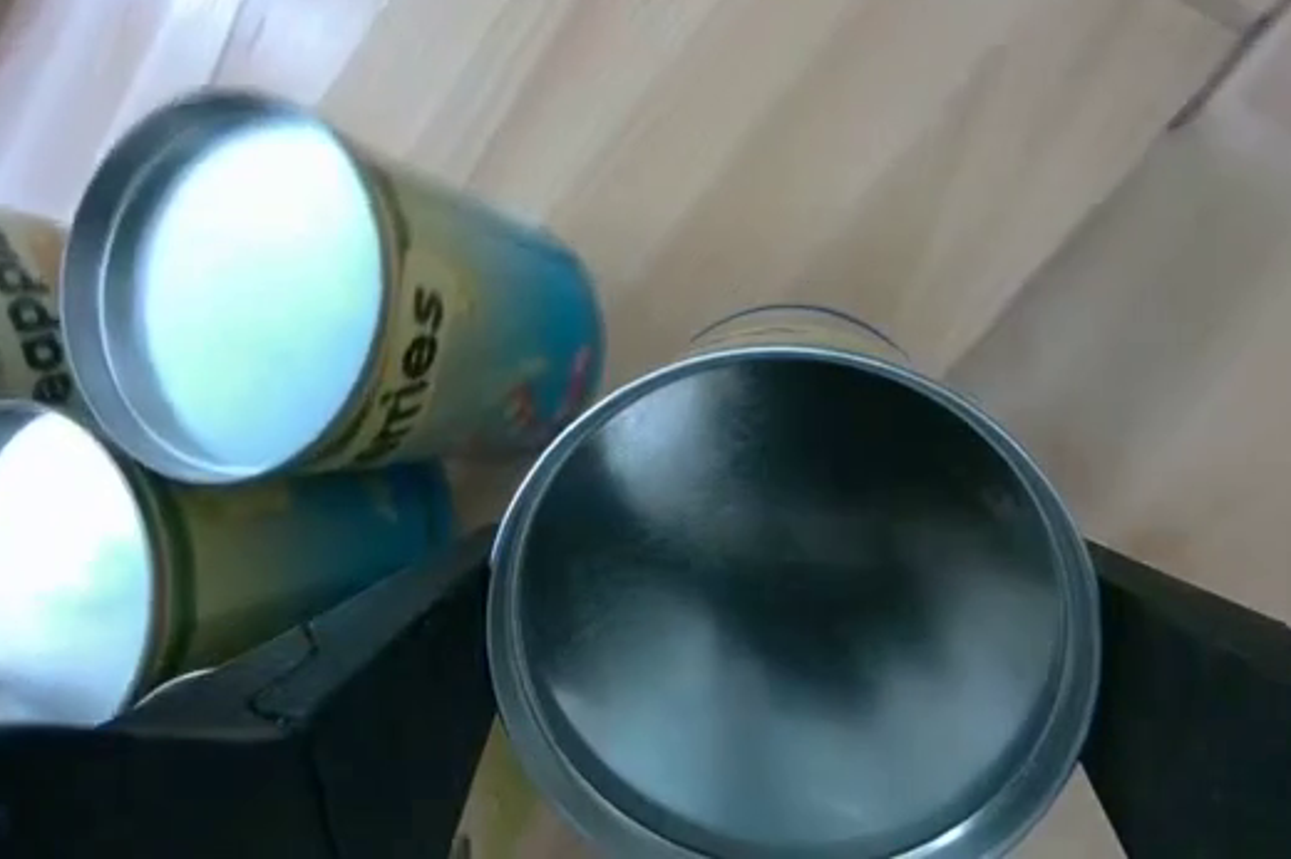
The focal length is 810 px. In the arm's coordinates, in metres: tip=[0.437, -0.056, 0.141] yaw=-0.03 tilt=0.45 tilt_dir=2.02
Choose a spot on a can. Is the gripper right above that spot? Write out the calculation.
Can: pixel (790, 597)
Where the gripper would land: (771, 559)
Gap right in the picture ≈ 0.005 m
Gap up in the picture ≈ -0.002 m
Picture right, in the arm's axes = (cos(yaw), sin(yaw)) = (cos(-0.03), sin(-0.03)) = (1.000, -0.030)
Picture up, in the arm's axes = (-sin(yaw), cos(yaw)) = (0.030, 1.000)
Move = gap right × picture right + gap up × picture up = 0.005 × (1.000, -0.030) + (-0.002) × (0.030, 1.000) = (0.005, -0.002) m
New position = tip + move = (0.437, -0.056) + (0.005, -0.002) = (0.442, -0.058) m
Length of the move = √(0.005² + (-0.002)²) = 0.005 m
Lined up (within 0.02 m)? 0.005 < 0.02, so yes
